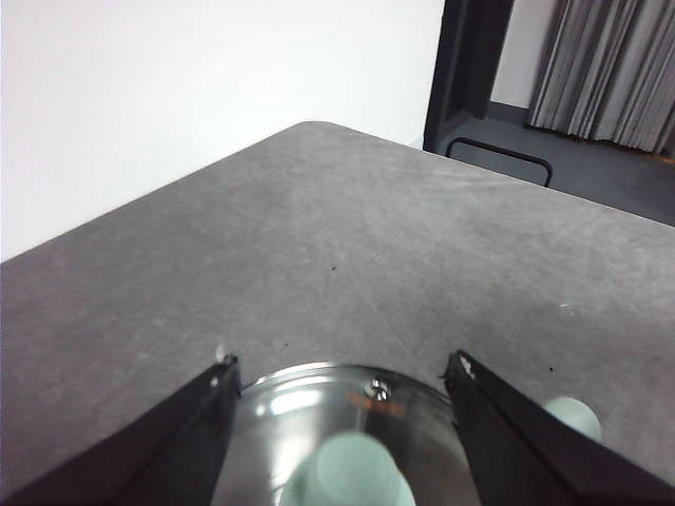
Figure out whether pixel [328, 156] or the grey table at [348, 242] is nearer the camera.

The grey table at [348, 242]

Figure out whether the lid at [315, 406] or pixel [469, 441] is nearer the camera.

Pixel [469, 441]

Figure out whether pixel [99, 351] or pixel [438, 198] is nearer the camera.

Pixel [99, 351]

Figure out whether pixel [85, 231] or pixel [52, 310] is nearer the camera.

Pixel [52, 310]

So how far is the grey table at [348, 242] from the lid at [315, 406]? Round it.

~0.36 m

